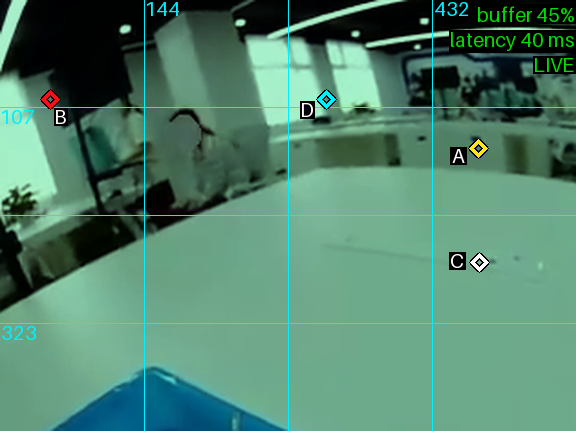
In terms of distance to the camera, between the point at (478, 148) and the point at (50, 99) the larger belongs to the point at (50, 99).
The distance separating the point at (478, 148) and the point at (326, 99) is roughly 167.9 inches.
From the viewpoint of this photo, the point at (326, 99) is 246.2 inches away.
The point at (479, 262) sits 15.7 inches from the camera.
